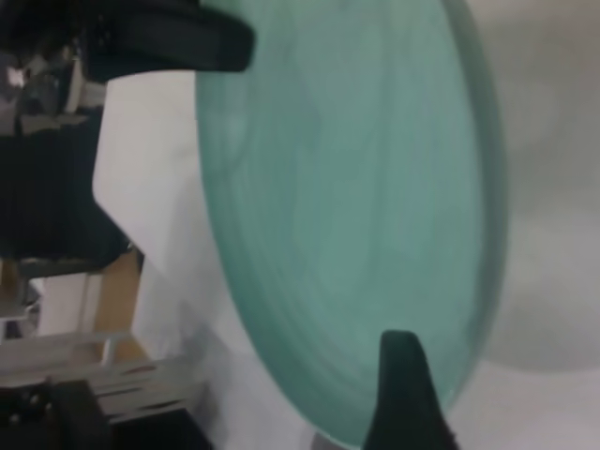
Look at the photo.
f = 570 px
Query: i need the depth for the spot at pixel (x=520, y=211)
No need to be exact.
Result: roughly 307 mm
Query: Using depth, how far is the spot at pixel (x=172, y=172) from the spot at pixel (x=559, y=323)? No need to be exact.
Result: roughly 437 mm
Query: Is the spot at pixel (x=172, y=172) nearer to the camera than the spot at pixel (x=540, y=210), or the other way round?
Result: the spot at pixel (x=540, y=210)
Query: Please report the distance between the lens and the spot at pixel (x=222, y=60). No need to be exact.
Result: roughly 274 mm
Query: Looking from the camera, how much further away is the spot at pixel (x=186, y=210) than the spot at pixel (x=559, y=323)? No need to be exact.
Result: roughly 305 mm
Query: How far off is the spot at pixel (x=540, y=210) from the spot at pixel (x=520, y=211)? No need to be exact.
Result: roughly 11 mm
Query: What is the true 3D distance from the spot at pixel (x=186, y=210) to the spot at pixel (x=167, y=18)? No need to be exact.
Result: roughly 350 mm
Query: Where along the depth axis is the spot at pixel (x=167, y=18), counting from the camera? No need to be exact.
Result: roughly 259 mm
